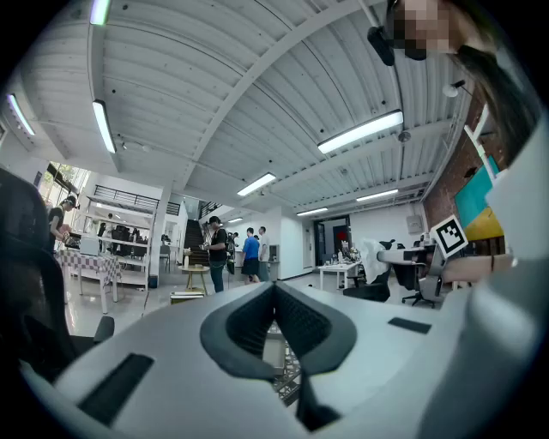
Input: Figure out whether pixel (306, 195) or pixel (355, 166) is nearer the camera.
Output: pixel (355, 166)
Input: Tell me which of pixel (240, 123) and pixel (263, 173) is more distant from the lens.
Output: pixel (263, 173)
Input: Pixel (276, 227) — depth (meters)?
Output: 4.76
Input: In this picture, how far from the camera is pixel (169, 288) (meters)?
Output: 2.41
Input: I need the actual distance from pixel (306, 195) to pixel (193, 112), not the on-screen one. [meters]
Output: 3.70
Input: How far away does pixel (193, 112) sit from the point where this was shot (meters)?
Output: 1.36
